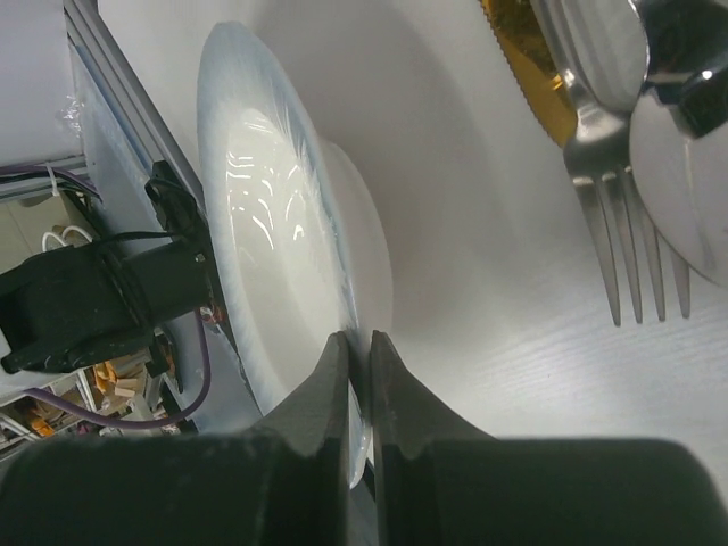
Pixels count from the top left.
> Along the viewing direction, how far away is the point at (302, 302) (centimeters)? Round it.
24 centimeters.
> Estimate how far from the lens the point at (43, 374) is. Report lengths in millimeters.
305 millimeters.
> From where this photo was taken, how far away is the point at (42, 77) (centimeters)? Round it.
50 centimeters.
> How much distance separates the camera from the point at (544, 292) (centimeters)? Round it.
16 centimeters.
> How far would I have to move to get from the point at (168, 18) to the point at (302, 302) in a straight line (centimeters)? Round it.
21 centimeters.
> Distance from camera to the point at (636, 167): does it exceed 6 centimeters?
Yes.
